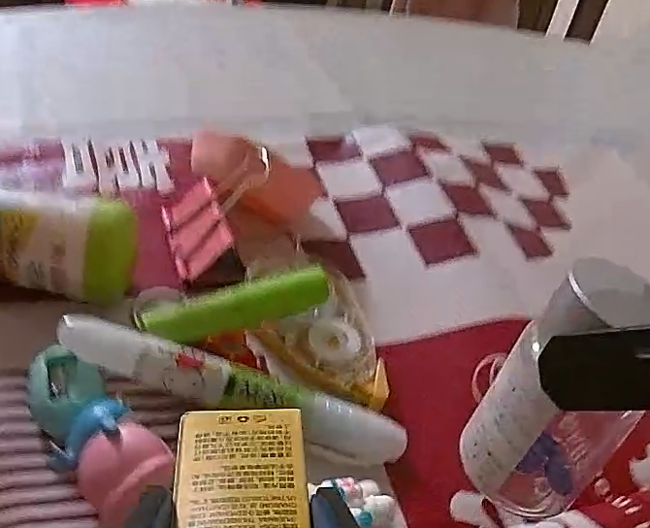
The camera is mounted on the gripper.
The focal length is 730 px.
1. If you stretched a string from the spot at <34, 123> straight to the spot at <126, 245>, how long would it be?
0.168 m
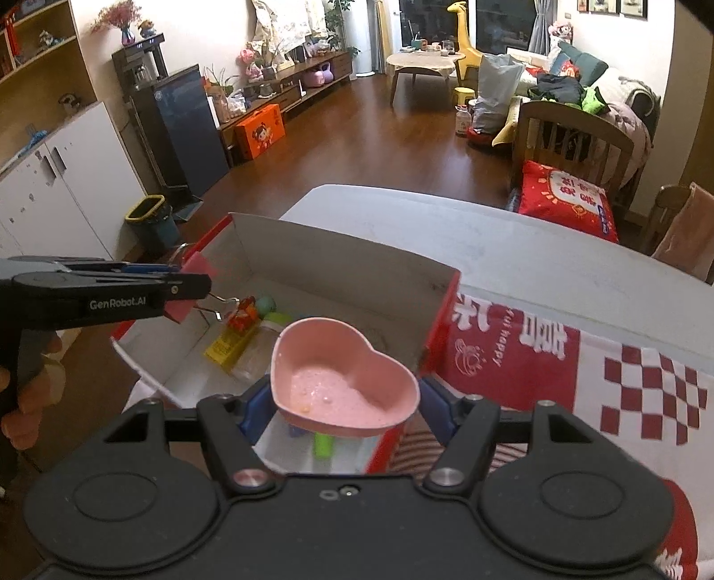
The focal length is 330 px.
2. If you stretched a string from the spot at <351, 168> straight to the spot at <327, 215>, how long would it be?
1.754 m
